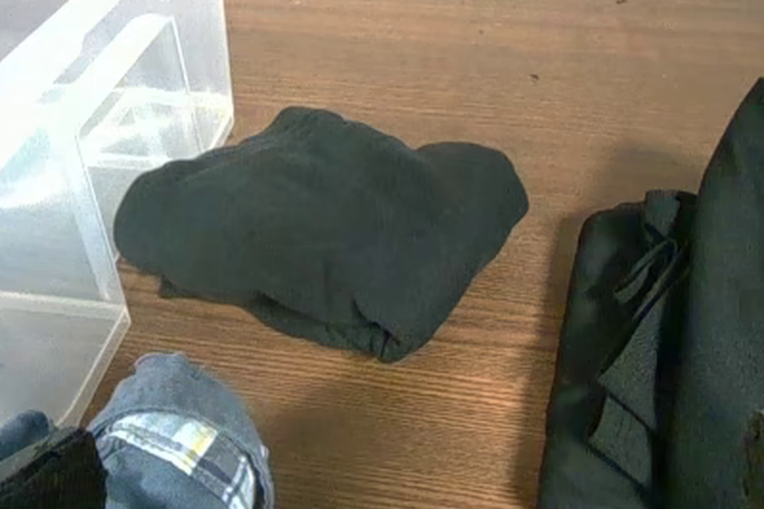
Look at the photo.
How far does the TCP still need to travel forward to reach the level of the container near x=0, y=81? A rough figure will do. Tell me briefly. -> 11 cm from the fingertips.
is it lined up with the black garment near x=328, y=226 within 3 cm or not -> Nope
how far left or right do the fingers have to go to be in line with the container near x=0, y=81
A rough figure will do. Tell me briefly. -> Close to 12 cm left.
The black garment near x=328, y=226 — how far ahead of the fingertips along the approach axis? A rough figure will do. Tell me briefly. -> 17 cm along the approach axis.
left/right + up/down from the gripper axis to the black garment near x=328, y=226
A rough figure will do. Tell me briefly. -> Go 3 cm left and 4 cm down.
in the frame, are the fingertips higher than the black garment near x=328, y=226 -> Nope.
